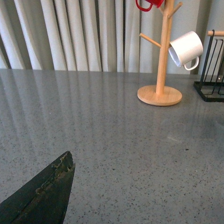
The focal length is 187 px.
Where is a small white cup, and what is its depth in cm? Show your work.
Pixel: (185, 49)
Edges: (172, 59), (202, 44)
Size in the image = √((202 − 172)² + (59 − 44)²) = 34 px
True size ≈ 8.5 cm
Depth = focal length × true size / size in the image = 187 × 8.5 / 34 = 46.8 cm
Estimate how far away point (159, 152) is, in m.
0.33
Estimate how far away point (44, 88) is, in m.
0.58
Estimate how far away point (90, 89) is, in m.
0.58
